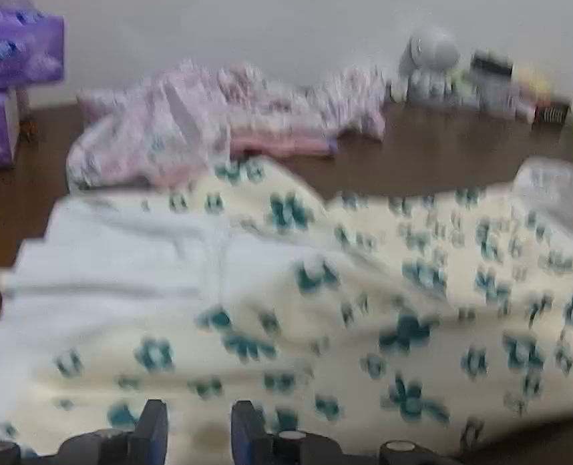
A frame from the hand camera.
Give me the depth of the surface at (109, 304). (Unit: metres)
roughly 0.240 metres
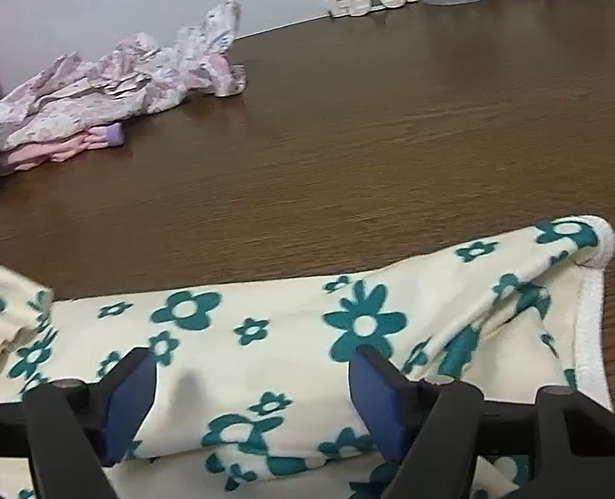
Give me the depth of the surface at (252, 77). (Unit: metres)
roughly 0.486 metres
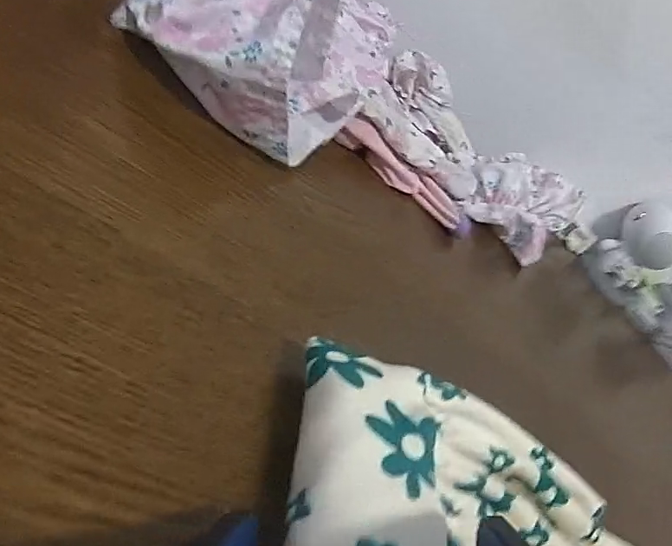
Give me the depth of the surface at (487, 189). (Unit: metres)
roughly 0.508 metres
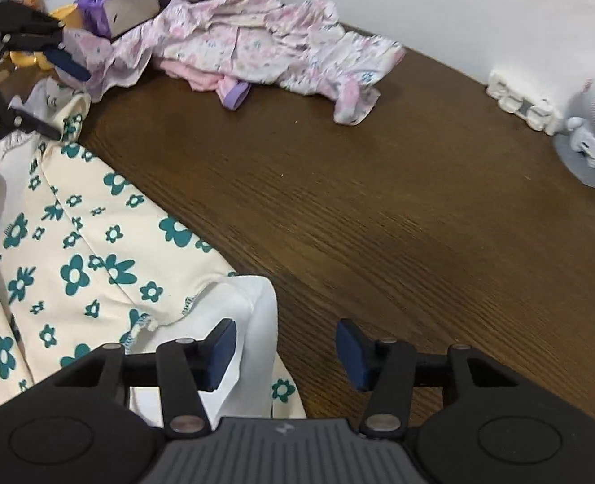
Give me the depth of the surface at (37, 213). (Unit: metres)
roughly 0.216 metres
